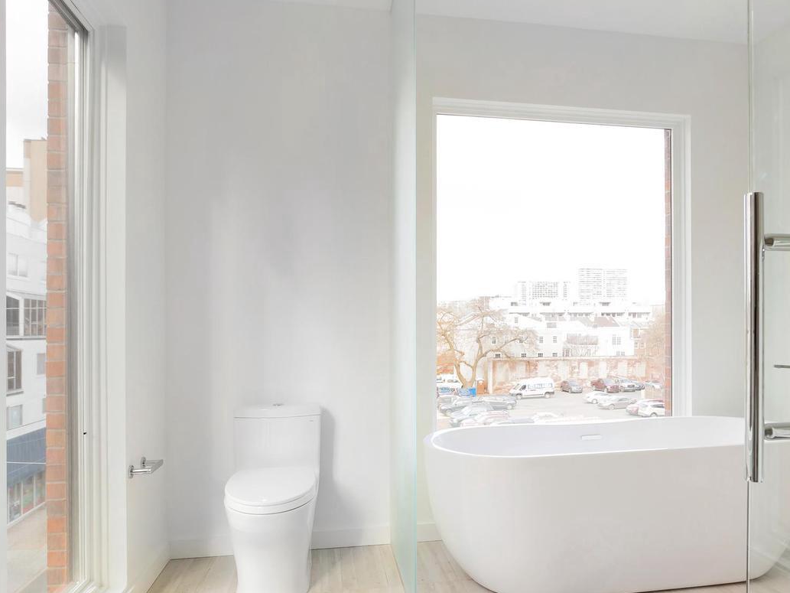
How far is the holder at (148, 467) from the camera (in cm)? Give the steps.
Opposite edges: (128, 469), (163, 462)
Real size ~ 14.5 cm
Size in the image = sqrt((163 - 128)**2 + (469 - 462)**2) = 36 px
Focal length ~ 550 px
Depth = focal length * real size / size in the image = 550 * 14.5 / 36 = 221.5 cm
